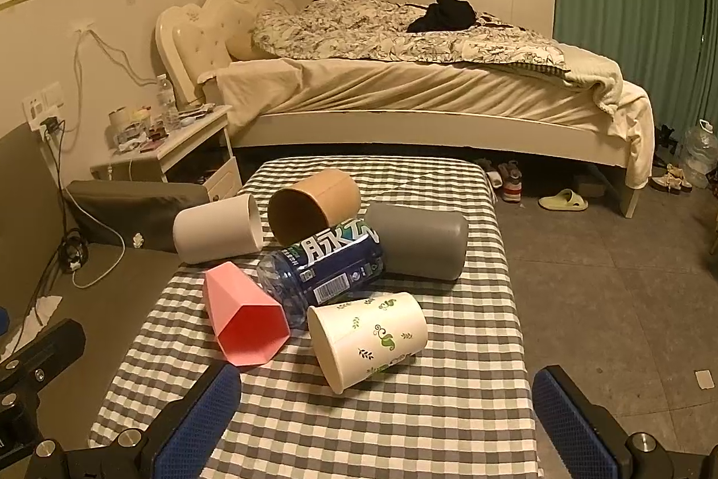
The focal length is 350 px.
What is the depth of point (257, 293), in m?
0.28
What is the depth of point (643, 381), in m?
0.76
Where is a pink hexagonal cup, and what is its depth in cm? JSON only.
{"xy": [250, 326], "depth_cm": 27.7}
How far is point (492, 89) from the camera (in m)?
1.16
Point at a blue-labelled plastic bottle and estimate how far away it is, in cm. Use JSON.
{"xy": [329, 264], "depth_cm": 30.4}
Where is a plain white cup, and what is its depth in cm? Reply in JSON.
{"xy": [225, 228], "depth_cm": 36.3}
